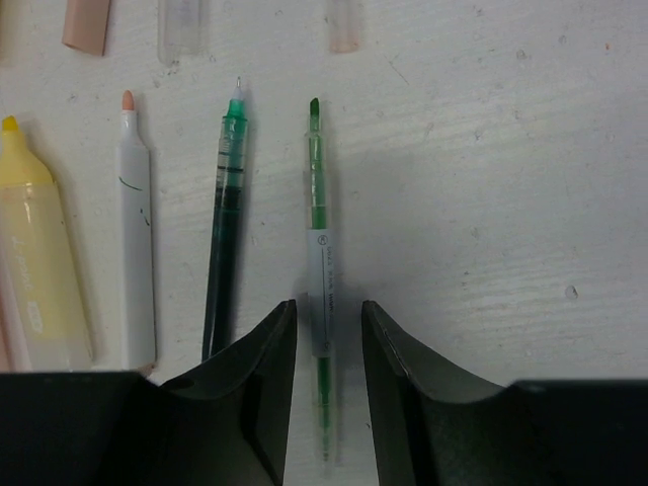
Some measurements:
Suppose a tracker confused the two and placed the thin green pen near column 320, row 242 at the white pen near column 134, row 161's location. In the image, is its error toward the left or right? Left.
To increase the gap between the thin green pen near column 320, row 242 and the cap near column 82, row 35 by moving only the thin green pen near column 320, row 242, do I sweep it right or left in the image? Right.
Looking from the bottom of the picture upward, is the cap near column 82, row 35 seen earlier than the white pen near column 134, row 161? No.
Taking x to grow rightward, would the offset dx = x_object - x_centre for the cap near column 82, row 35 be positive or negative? Negative.
